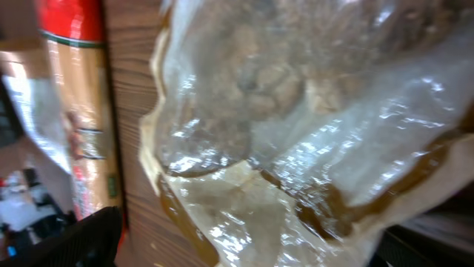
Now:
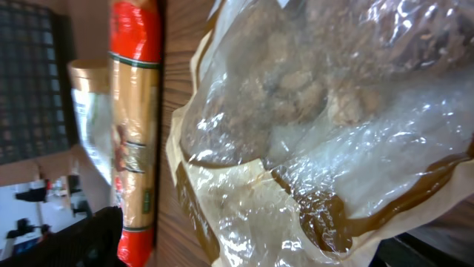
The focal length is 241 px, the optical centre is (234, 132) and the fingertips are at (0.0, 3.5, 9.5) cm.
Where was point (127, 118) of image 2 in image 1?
[75, 103]
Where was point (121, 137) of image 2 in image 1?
[73, 124]
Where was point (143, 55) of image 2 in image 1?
[82, 33]
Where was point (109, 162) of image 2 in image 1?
[65, 152]
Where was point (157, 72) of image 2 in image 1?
[101, 51]
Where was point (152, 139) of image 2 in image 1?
[107, 123]
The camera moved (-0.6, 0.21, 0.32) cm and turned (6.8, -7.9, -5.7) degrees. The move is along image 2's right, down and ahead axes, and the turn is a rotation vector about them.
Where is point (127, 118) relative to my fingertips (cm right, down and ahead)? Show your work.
Match in image 1: (75, 103)
Lens distortion: small
Corrected for the turn = (75, 103) rotated by (-6.8, 7.9, 5.7) degrees = (122, 120)
Parallax in x = 122 - 127 = -5 px, too small to triangulate
Depth ~ 22.3 cm
Right of the camera = (x - centre x) * depth / focal length = (127 - 234) * 22.3 / 241 = -9.9 cm
Down from the camera = (y - centre y) * depth / focal length = (118 - 132) * 22.3 / 241 = -1.3 cm
Offset = (right, down, depth) - fingertips = (-9.9, -1.3, 22.3) - (0.0, 3.5, 9.5) = (-9.9, -4.8, 12.8) cm
Between the fingers? no
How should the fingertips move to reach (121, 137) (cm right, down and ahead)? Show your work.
Match in image 1: (73, 124)
Lens distortion: small
Corrected for the turn = (73, 124) rotated by (-6.8, 7.9, 5.7) degrees = (117, 139)
Parallax in x = 117 - 121 = -4 px, too small to triangulate
Depth ~ 23.1 cm
Right of the camera = (x - centre x) * depth / focal length = (121 - 234) * 23.1 / 241 = -10.8 cm
Down from the camera = (y - centre y) * depth / focal length = (137 - 132) * 23.1 / 241 = 0.5 cm
Offset = (right, down, depth) - fingertips = (-10.8, 0.5, 23.1) - (0.0, 3.5, 9.5) = (-10.8, -3.0, 13.6) cm
Between the fingers? no
